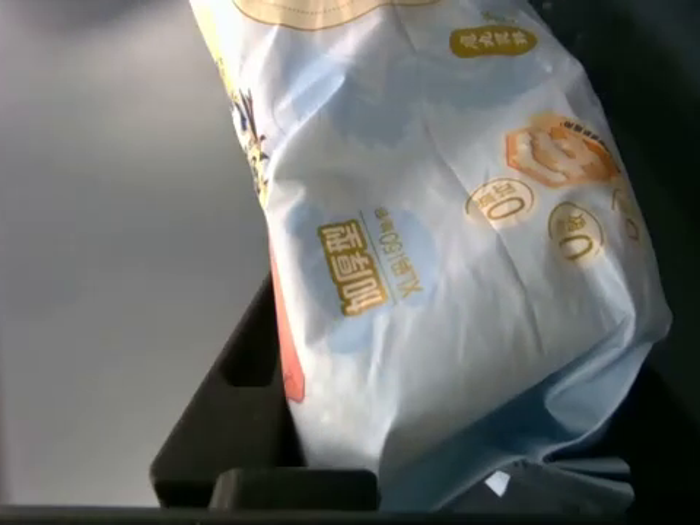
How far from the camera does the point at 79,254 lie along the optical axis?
8.54 inches

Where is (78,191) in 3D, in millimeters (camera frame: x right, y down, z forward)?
(-124, -32, 231)

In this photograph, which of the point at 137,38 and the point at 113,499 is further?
the point at 137,38

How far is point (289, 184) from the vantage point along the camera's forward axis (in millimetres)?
80

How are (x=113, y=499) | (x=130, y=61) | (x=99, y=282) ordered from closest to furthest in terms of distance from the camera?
(x=113, y=499)
(x=99, y=282)
(x=130, y=61)

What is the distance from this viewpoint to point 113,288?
0.208 metres

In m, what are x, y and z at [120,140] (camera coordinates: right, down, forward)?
(-0.110, -0.059, 0.240)

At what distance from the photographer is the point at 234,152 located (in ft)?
0.747

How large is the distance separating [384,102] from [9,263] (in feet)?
0.677

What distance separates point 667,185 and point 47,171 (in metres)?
0.272

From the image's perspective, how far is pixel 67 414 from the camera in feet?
0.618

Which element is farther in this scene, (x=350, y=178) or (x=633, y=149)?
(x=633, y=149)

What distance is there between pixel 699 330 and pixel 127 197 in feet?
0.789

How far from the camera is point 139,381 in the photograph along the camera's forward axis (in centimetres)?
19.0

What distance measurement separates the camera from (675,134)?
173 millimetres

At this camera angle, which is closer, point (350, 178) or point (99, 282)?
point (350, 178)

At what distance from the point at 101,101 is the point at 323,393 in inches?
9.50

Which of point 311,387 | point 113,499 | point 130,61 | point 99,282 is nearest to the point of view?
point 311,387

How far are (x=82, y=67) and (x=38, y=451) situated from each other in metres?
0.193

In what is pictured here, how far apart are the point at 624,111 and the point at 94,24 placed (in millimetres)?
278

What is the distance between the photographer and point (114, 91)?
25.5 centimetres

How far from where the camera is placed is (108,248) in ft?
0.708

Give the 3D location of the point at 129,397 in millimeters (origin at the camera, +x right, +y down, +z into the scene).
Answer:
(-83, 51, 188)
